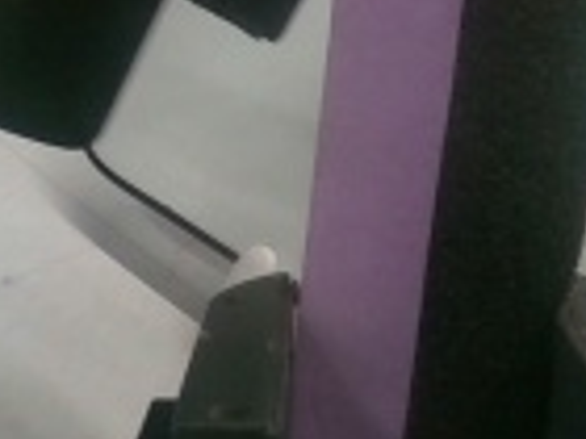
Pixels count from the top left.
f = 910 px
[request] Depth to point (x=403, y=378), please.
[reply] 8.2 centimeters.
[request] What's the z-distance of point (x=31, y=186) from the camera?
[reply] Close to 35.0 centimeters.
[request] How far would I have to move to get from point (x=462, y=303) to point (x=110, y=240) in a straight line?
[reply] Close to 25.1 centimeters.
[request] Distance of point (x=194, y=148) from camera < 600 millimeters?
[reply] Yes.
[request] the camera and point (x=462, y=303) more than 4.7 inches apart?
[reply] No.
